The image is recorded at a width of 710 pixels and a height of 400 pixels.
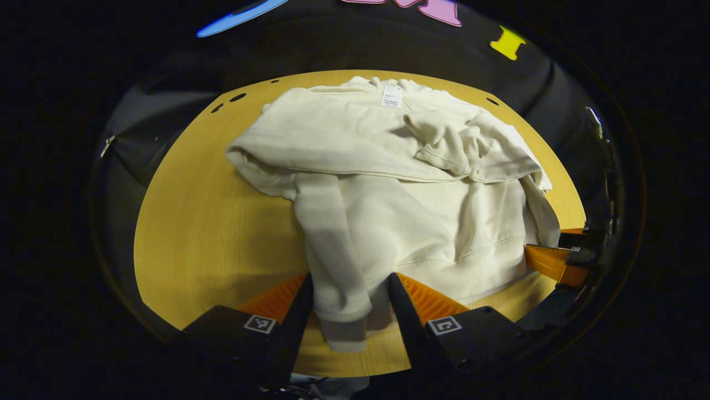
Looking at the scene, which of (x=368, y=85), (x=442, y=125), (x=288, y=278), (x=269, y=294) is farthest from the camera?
(x=368, y=85)

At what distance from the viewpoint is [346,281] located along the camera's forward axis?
117 millimetres

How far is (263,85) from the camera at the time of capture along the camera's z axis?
0.39 metres

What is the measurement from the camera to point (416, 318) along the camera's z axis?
7.2 centimetres

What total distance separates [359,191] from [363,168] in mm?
31

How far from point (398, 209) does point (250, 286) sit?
173mm

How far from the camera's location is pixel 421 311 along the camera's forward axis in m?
0.08

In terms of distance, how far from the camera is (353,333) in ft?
0.35

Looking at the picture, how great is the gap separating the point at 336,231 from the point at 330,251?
1.9cm

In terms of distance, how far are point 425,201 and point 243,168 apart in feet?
0.71

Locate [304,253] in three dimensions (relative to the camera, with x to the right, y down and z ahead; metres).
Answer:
(-0.049, 0.054, 0.160)

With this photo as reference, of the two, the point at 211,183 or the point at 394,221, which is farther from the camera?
the point at 211,183

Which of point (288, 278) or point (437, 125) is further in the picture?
point (437, 125)

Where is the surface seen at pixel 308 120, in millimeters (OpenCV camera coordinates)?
(-65, -131, 215)

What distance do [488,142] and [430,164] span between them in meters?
0.13

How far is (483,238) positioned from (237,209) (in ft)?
0.93

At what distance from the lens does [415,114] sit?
185 millimetres

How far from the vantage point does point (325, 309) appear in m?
0.11

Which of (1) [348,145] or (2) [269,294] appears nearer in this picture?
(2) [269,294]

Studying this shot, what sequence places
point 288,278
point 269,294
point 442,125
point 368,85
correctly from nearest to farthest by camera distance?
point 269,294 → point 288,278 → point 442,125 → point 368,85

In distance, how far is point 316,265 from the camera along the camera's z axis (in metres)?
0.13

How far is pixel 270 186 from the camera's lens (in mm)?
192

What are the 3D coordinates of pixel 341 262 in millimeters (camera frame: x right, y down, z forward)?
(-10, 49, 126)
